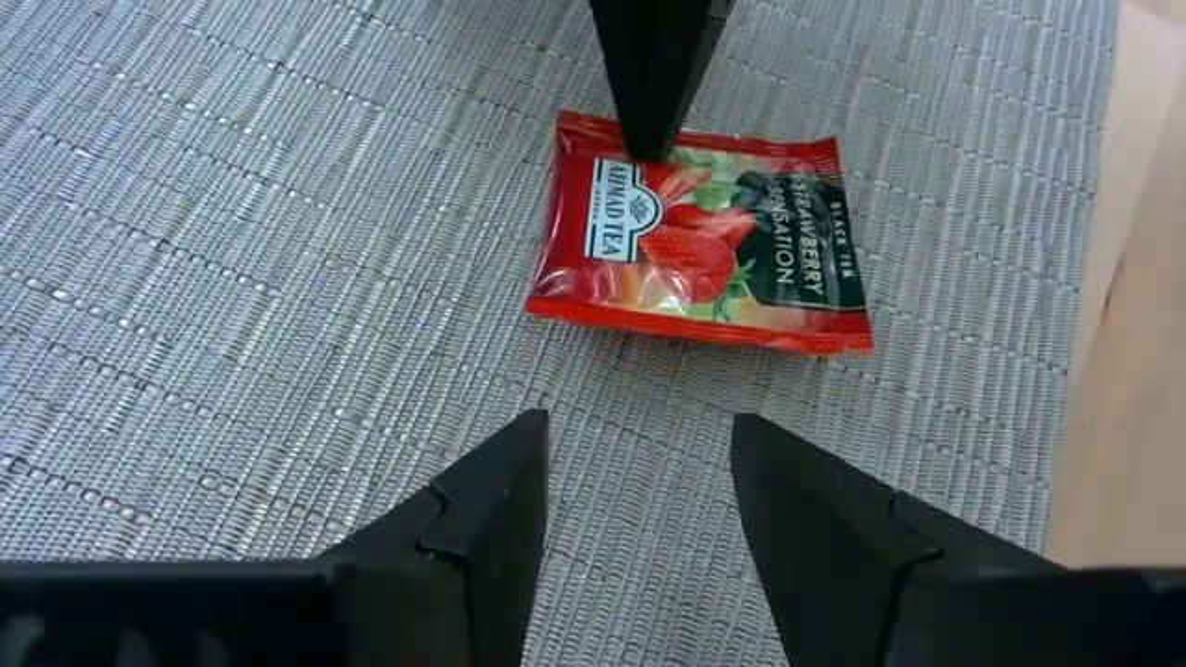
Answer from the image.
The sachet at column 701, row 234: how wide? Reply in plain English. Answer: About 7.6 centimeters, judging by the image.
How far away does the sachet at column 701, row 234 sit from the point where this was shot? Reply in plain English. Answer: It's about 14.4 centimeters away.
